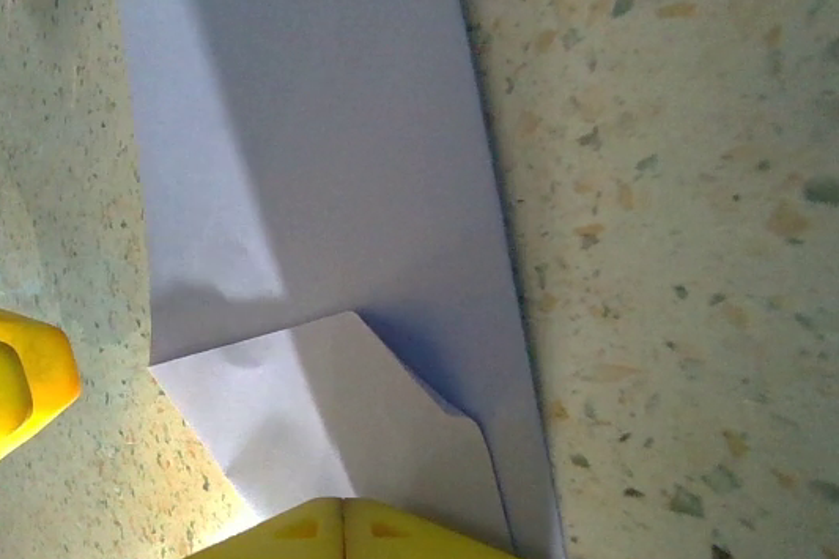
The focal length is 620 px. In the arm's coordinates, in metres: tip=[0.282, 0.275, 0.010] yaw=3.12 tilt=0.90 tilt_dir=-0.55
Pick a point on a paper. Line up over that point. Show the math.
Paper: at (320, 185)
Going straight down, the gripper lands at: (374, 520)
Error right in the image ≈ -0.010 m
Error up in the image ≈ 0.053 m
Image right, in the arm's axes = (cos(yaw), sin(yaw)) = (cos(3.12), sin(3.12)) = (-1.000, 0.022)
Image up, in the arm's axes = (-sin(yaw), cos(yaw)) = (-0.022, -1.000)
Move = error right × image right + error up × image up = -0.010 × (-1.000, 0.022) + 0.053 × (-0.022, -1.000) = (0.009, -0.053) m
Goal = tip + move = (0.282, 0.275) + (0.009, -0.053) = (0.291, 0.222) m
Distance to move = √(0.009² + (-0.053)²) = 0.054 m
Lined up before moving (within 0.02 m)? 0.054 ≥ 0.02, so no
